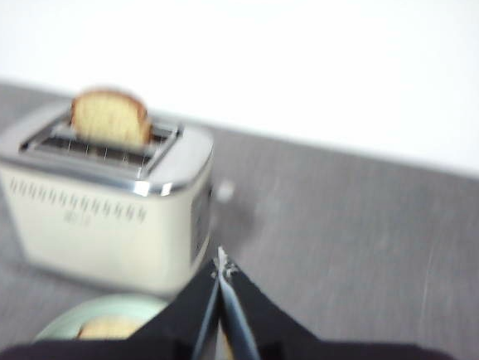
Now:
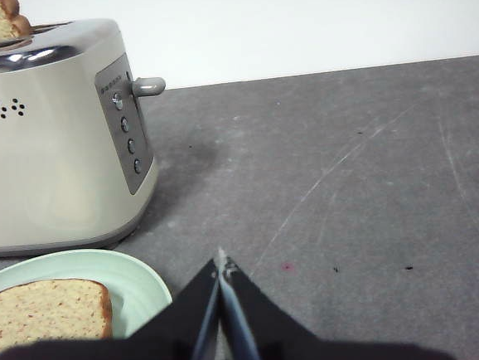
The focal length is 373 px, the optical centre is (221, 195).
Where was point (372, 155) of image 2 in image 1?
[371, 268]
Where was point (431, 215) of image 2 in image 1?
[392, 341]
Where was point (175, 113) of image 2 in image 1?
[228, 162]
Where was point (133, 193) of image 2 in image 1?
[191, 265]
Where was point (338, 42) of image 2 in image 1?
[380, 136]
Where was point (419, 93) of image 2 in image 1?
[430, 210]
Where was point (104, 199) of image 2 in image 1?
[173, 270]
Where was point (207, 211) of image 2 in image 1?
hidden
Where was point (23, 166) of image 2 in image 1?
[130, 244]
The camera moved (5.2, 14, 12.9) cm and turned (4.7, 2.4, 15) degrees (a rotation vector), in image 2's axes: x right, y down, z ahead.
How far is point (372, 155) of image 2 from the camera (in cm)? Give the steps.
Same point in image 1: (371, 268)
Lens distortion: small
Without the rotation = (371, 268) rotated by (-4.7, -2.4, -15) degrees = (373, 259)
Parallax in y = 259 - 155 = 104 px
Pixels from centre = 259 - 195 = 64 px
Depth = (focal length * move down - pixels from centre * move ahead) / parallax = (373 * 14 - 64 * 12.9) / 104 = (5222 - 825.6) / 104 = 4396.4 / 104 = 42.3 cm
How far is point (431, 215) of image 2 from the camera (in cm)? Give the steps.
Same point in image 1: (392, 341)
Lens distortion: small
Without the rotation = (392, 341) rotated by (-4.7, -2.4, -15) degrees = (414, 325)
Parallax in y = 325 - 215 = 110 px
Pixels from centre = 325 - 195 = 130 px
Depth = (focal length * move down - pixels from centre * move ahead) / parallax = (373 * 14 - 130 * 12.9) / 110 = (5222 - 1677) / 110 = 3545 / 110 = 32.2 cm
